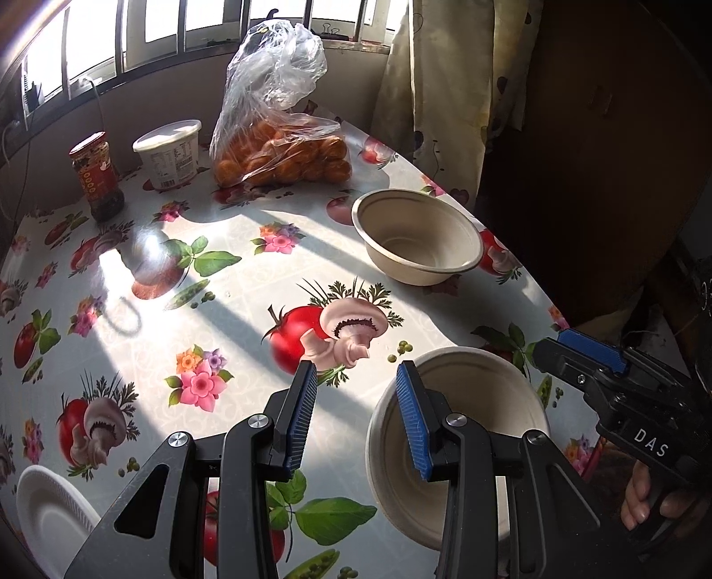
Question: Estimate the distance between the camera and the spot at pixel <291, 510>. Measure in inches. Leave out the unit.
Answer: 5.4

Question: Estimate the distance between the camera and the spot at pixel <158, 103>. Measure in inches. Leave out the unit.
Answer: 13.4

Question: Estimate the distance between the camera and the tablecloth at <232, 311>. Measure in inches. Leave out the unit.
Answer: 8.8

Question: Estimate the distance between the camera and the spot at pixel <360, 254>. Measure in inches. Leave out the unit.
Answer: 11.2

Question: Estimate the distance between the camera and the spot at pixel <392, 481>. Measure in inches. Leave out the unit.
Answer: 5.3

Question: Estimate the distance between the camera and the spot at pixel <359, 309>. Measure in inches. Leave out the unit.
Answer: 9.5

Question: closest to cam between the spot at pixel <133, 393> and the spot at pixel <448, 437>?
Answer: spot at pixel <448, 437>

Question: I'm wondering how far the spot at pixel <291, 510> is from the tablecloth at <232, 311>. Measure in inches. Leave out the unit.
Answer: 6.6

